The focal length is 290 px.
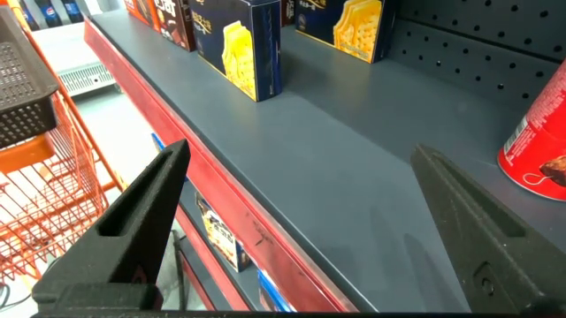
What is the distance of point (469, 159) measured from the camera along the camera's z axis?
289 mm

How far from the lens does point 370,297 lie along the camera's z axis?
20.1 centimetres

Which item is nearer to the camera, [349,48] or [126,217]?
[126,217]

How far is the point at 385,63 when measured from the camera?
431mm

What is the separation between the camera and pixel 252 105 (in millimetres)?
356

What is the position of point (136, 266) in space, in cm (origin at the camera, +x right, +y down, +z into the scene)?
(-3.9, 2.9, 7.6)

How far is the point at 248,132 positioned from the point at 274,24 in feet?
0.39

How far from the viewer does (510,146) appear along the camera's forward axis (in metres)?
0.27

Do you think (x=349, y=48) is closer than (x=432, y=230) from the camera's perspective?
No

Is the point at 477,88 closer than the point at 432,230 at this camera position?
No

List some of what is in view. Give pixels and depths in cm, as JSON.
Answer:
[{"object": "grey shelf", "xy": [336, 168], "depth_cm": 28.4}, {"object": "red can", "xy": [541, 141], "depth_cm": 23.3}]

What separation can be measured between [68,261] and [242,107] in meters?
0.30

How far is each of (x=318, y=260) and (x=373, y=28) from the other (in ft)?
1.08

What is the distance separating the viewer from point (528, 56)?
1.041ft

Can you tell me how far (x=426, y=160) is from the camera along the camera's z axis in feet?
0.36

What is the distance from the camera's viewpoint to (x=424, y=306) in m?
0.20

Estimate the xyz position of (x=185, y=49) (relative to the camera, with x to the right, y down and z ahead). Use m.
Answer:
(-0.159, -0.173, 0.465)

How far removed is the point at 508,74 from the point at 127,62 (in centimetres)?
50.2
